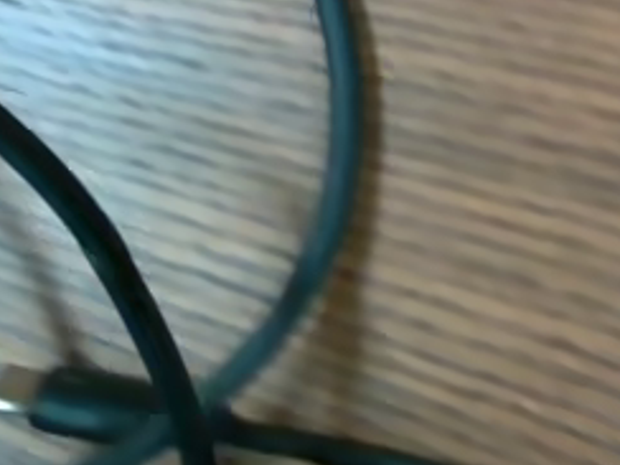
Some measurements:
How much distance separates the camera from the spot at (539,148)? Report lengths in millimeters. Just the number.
97
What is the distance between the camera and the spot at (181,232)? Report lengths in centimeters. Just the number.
10.5
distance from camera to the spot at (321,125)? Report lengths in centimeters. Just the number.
10.2
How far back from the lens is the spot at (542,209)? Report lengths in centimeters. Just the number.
9.6
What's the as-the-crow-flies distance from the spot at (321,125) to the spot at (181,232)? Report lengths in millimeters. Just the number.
22
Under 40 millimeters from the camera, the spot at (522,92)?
No
